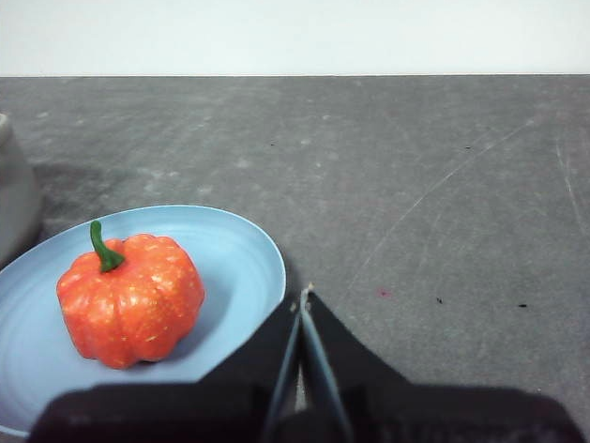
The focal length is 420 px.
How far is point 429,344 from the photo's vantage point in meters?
0.26

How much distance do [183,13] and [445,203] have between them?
1.888 feet

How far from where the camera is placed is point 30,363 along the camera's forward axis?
10.27 inches

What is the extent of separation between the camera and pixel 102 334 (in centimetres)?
22.9

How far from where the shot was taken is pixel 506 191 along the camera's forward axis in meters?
0.39

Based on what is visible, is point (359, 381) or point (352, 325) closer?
point (359, 381)

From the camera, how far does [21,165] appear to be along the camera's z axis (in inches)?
12.28

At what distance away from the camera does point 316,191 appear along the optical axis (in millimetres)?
412

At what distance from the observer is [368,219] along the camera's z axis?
0.37m

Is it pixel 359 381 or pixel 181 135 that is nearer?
pixel 359 381

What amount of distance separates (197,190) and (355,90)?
347 millimetres

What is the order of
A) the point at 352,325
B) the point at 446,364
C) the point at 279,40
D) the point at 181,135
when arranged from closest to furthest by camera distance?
the point at 446,364
the point at 352,325
the point at 181,135
the point at 279,40

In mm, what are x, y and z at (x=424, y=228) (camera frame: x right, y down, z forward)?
(109, 6, 354)

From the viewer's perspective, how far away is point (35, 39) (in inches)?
31.04

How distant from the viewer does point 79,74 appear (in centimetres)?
81.5

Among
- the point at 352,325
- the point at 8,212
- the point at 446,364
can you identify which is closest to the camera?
the point at 446,364

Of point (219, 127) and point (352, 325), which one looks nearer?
point (352, 325)

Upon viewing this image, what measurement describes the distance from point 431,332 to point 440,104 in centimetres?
41.4

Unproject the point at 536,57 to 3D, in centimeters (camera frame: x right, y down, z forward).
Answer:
(38.3, -26.0, 66.8)

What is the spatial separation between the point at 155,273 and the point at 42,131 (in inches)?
18.04

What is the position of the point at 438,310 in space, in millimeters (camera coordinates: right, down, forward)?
(95, 59, 280)

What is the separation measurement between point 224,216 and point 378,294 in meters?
0.14

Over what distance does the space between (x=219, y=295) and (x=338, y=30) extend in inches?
21.76
